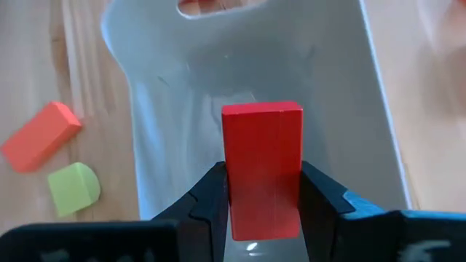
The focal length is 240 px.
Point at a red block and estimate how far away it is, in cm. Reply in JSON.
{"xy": [263, 164], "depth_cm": 9.0}
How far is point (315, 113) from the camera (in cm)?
18.9
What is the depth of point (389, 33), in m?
0.19
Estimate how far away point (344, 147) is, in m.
0.18
